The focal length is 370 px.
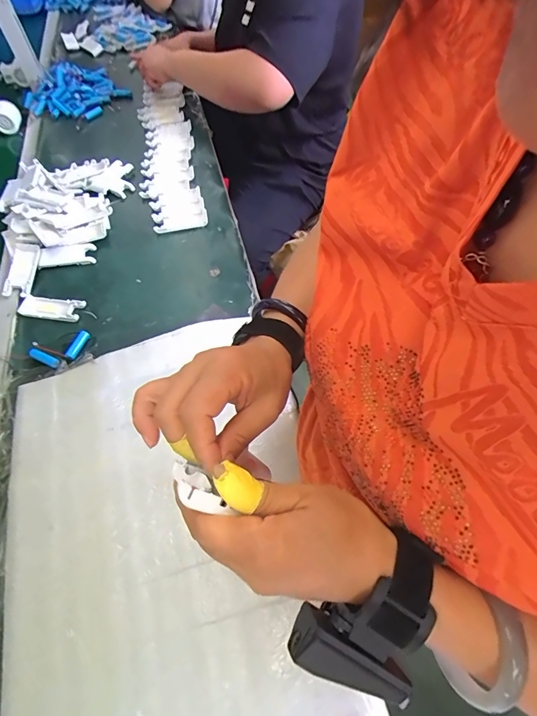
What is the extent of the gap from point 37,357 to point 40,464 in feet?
0.580

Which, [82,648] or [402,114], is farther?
[82,648]

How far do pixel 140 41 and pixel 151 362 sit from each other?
3.920 ft

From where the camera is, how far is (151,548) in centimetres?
44.2

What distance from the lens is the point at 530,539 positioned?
0.164 metres

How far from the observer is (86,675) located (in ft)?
1.262

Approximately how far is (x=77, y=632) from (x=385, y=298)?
464 millimetres

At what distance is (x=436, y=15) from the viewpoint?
19.6 cm

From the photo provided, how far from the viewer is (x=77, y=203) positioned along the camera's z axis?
728 millimetres

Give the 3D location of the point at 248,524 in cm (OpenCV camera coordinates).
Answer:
(-1.1, 9.0, 20.3)

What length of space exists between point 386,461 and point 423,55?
0.228m

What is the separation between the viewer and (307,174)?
1.055 m

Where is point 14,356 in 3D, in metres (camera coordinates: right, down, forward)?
(-0.394, -0.002, 0.581)

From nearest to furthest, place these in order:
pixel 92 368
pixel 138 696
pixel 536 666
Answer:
pixel 536 666, pixel 138 696, pixel 92 368

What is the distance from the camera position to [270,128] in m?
0.993

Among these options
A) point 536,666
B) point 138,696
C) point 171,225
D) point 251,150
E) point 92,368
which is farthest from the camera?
point 251,150

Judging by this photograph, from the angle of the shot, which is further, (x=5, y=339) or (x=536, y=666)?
(x=5, y=339)

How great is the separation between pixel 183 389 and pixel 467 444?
0.161 m

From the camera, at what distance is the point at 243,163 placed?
0.988m

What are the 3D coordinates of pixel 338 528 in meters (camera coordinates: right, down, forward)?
(0.038, 0.093, 0.204)

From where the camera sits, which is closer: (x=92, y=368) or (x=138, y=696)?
(x=138, y=696)

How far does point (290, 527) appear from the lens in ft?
0.655

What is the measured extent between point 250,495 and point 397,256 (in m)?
0.164
